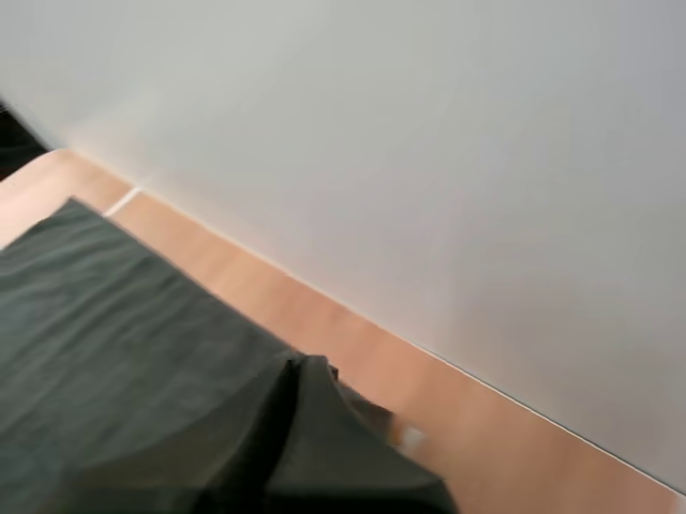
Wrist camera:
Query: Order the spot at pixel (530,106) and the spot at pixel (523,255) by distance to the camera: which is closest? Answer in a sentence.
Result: Between the spot at pixel (530,106) and the spot at pixel (523,255), the one that comes first in depth is the spot at pixel (530,106).
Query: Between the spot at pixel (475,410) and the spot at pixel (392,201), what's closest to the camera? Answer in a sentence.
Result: Of the spot at pixel (475,410) and the spot at pixel (392,201), the lower depth value goes to the spot at pixel (392,201).
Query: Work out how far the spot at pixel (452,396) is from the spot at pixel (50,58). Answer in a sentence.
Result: As the crow flies, the spot at pixel (452,396) to the spot at pixel (50,58) is 54.2 centimeters.
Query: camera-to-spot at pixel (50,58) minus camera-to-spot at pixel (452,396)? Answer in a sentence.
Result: The difference in camera distance, the spot at pixel (50,58) minus the spot at pixel (452,396), is 12.9 centimeters.
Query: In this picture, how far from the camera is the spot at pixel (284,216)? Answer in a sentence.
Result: The spot at pixel (284,216) lies at roughly 35.2 centimeters from the camera.
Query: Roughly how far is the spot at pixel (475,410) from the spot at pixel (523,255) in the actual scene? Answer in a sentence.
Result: Going straight from the spot at pixel (475,410) to the spot at pixel (523,255) covers 17.4 centimeters.
